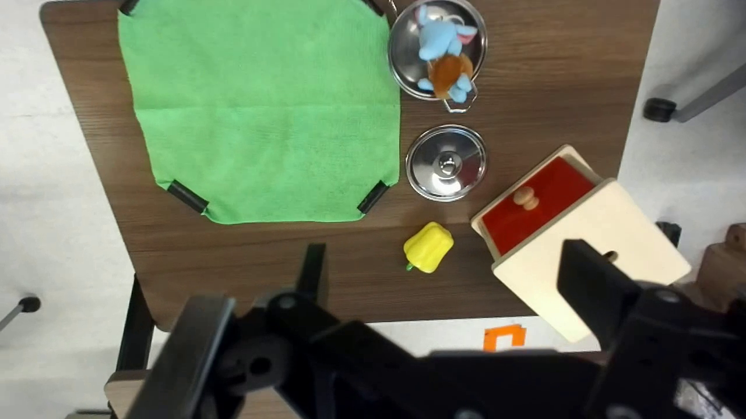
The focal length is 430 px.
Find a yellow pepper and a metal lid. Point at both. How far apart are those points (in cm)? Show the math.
Yellow pepper: at (428, 247), depth ≈ 52.3 cm
Metal lid: at (446, 163), depth ≈ 50.8 cm
Gap in the image plane ≈ 10.4 cm
Depth gap = 52.3 − 50.8 = 1.5 cm
Straight-line distance = √(gap in the image plane² + depth gap²) = √(10.4² + 1.5²) = 10.5 cm
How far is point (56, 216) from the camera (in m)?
1.332
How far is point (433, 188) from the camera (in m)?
0.523
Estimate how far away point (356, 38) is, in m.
0.440
